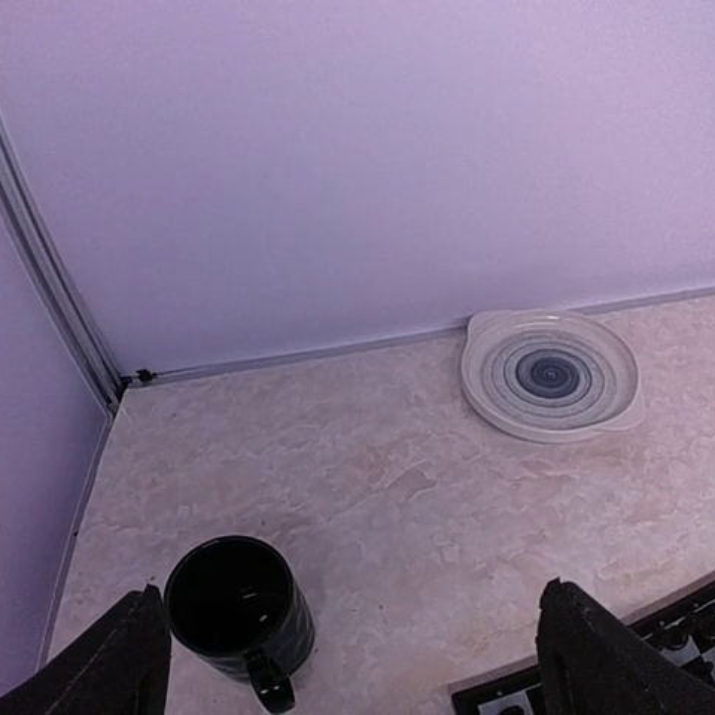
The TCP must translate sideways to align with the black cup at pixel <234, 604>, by 0.085 metres to the left.
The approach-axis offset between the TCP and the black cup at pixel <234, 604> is 0.187 metres.
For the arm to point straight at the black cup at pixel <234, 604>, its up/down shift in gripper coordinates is 0.245 metres down.
